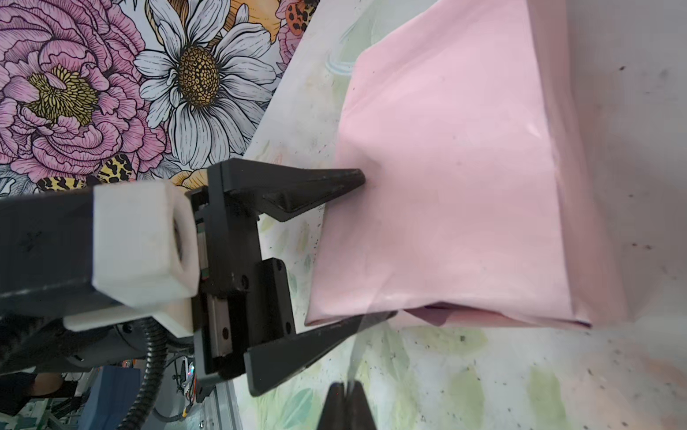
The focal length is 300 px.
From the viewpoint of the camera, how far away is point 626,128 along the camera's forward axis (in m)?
0.161

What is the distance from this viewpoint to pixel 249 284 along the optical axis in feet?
0.548

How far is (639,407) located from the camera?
4.79 inches

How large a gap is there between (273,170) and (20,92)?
2.044 ft

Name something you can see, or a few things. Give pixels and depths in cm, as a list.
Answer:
- paper [457, 179]: 13.5 cm

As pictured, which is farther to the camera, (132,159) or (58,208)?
(132,159)

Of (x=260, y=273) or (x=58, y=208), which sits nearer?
(x=58, y=208)

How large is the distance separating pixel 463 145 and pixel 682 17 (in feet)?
0.465

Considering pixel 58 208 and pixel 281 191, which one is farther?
pixel 281 191

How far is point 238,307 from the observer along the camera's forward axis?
6.67 inches

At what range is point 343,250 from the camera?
0.170 metres

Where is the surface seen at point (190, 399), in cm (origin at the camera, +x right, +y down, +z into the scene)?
(-22.6, 25.4, 42.6)

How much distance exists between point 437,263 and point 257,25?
67.2cm

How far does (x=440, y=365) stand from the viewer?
0.188 meters

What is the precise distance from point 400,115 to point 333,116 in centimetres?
24.2

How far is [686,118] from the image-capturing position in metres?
0.145

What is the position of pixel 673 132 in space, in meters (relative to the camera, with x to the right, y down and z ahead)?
(0.162, -0.038, 0.146)

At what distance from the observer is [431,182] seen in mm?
145
